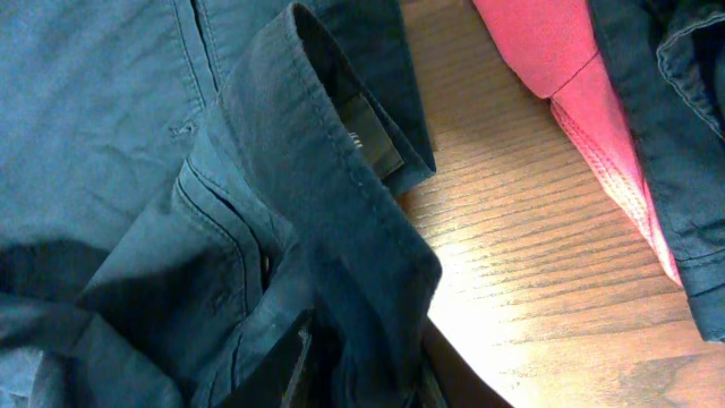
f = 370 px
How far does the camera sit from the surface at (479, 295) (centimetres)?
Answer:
approximately 18 centimetres
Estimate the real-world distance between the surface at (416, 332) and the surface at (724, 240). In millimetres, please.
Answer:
approximately 142 millimetres
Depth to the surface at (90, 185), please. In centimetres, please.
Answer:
approximately 22 centimetres
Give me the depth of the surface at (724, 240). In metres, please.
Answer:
approximately 0.14 metres
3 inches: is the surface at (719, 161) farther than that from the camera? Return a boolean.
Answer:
true
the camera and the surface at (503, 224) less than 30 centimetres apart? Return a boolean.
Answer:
true
